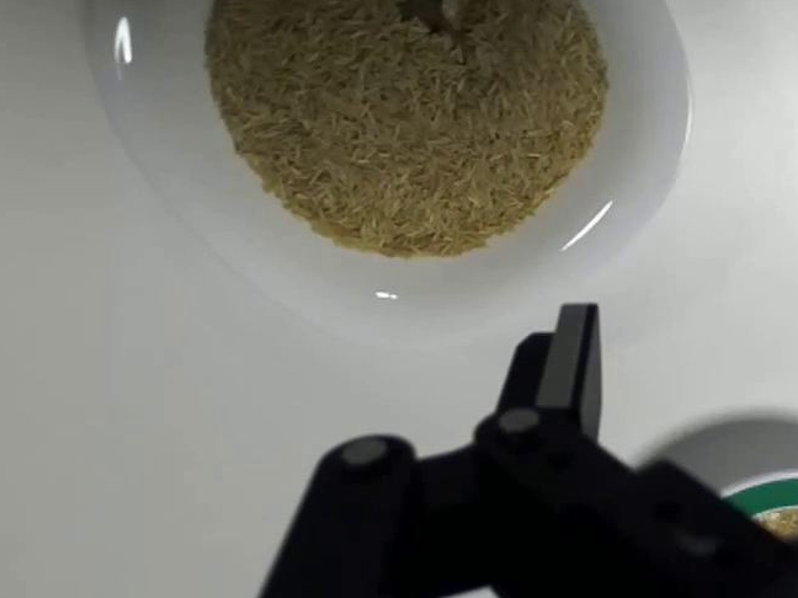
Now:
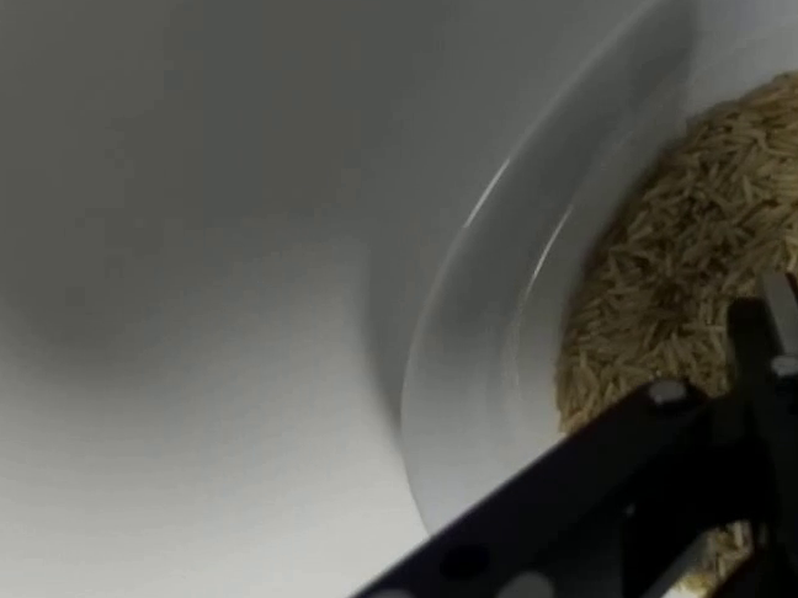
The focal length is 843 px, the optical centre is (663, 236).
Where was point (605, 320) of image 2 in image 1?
[240, 0]
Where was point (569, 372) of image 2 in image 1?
[215, 30]
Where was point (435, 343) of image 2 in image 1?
out of view
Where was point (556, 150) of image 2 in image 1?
out of view
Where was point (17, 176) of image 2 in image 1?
out of view
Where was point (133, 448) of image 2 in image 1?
out of view
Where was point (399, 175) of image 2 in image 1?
out of view
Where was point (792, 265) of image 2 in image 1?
out of view
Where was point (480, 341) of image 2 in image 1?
out of view
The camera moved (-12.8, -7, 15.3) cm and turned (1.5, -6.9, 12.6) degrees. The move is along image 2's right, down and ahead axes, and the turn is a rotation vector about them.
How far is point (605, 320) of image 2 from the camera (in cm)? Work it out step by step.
In image 1: (240, 0)
Lens distortion: small
Corrected for the turn = (240, 0) rotated by (-1.5, 6.9, -12.6) degrees = (326, 117)
Shift in x = 326 - 605 = -279 px
Pixels from centre = 326 - 663 = -337 px
Depth = (focal length * move right - pixels from centre * move ahead) / shift = (843 * (-12.8) - (-337) * 15.3) / (-279) = (-10790.4 - (-5156.1)) / (-279) = -5634.3 / (-279) = 20.2 cm
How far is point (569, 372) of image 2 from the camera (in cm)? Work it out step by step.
In image 1: (215, 30)
Lens distortion: small
Corrected for the turn = (215, 30) rotated by (-1.5, 6.9, -12.6) degrees = (310, 149)
Shift in x = 310 - 569 = -259 px
Pixels from centre = 310 - 663 = -353 px
Depth = (focal length * move right - pixels from centre * move ahead) / shift = (843 * (-12.8) - (-353) * 15.3) / (-259) = (-10790.4 - (-5400.9)) / (-259) = -5389.5 / (-259) = 20.8 cm
